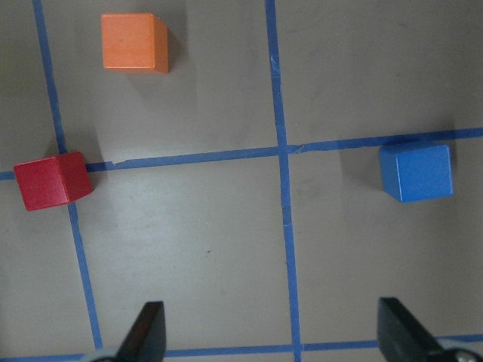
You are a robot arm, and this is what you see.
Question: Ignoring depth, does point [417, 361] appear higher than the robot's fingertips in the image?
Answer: No.

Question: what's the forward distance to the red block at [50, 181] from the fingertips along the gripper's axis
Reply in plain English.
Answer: To be level with the red block at [50, 181], the gripper must still advance 19.5 centimetres.

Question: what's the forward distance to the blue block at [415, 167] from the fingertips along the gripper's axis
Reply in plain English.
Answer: In the gripper's forward direction, the gap from the tips to the blue block at [415, 167] measures 17.1 centimetres.

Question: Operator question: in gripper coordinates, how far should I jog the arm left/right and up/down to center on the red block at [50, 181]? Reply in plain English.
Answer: To line the gripper up with the red block at [50, 181] in its own frame, it should move 20.5 centimetres left and 4.0 centimetres up.

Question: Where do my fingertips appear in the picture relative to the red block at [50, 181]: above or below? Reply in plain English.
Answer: The fingertips appear below the red block at [50, 181] in the picture.

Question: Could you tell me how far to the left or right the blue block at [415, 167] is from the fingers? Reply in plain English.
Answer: Relative to the jaws, the side-to-side position of the blue block at [415, 167] is 14.8 centimetres right.

